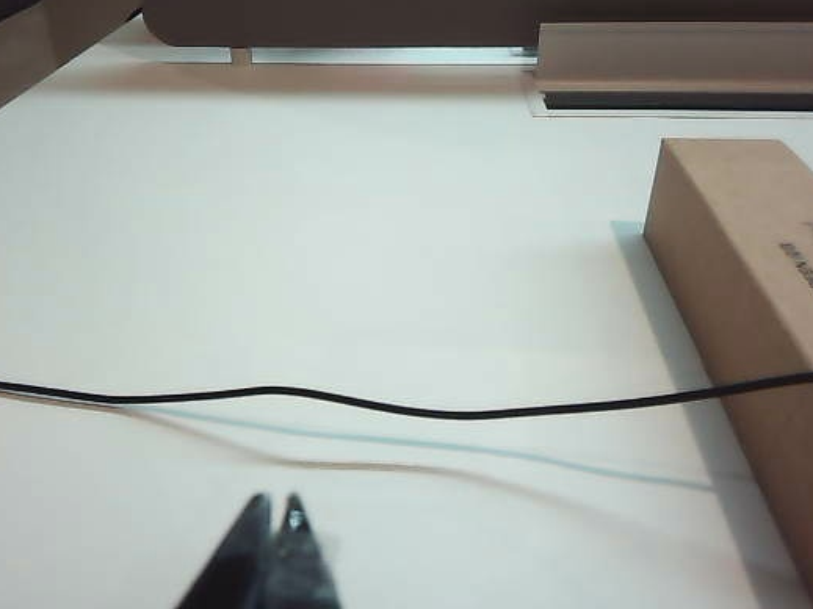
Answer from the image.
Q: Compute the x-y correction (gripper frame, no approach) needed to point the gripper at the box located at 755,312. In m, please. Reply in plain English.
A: Move 0.173 metres right and 0.088 metres down.
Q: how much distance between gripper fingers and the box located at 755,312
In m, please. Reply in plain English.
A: Around 0.261 metres to the box located at 755,312.
